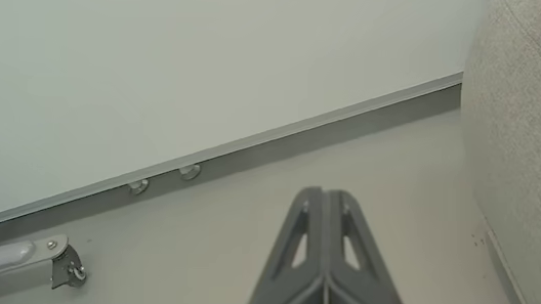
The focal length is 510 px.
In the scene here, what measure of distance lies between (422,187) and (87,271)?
0.53 metres

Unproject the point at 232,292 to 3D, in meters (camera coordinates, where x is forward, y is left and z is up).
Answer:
(0.652, 0.048, -0.182)

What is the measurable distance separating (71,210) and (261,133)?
38.4cm

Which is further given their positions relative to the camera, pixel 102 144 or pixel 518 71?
pixel 102 144

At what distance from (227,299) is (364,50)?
1.244 feet

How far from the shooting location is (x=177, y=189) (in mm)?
866

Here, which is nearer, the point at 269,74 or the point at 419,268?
the point at 419,268

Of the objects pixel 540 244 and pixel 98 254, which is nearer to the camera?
pixel 540 244

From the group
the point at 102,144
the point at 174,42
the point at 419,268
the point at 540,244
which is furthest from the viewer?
the point at 102,144

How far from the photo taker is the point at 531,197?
1.009 ft

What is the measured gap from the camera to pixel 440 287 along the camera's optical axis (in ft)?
1.77

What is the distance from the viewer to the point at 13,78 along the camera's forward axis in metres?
0.71

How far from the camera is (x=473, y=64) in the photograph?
40.1cm

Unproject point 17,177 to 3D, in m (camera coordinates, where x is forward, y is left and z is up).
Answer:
(0.819, 0.397, -0.041)

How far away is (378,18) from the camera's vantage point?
0.66 meters

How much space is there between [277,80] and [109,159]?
0.965 feet

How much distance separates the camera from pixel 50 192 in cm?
83.9

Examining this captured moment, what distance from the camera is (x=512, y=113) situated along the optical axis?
1.064 ft

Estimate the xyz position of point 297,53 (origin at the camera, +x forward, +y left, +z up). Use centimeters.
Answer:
(69.1, -3.9, 13.4)

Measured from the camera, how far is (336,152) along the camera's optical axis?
0.78 meters

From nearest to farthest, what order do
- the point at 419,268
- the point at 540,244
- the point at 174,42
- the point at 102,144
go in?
the point at 540,244
the point at 419,268
the point at 174,42
the point at 102,144

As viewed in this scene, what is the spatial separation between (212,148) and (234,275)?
0.690 feet

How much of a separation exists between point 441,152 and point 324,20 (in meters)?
0.24
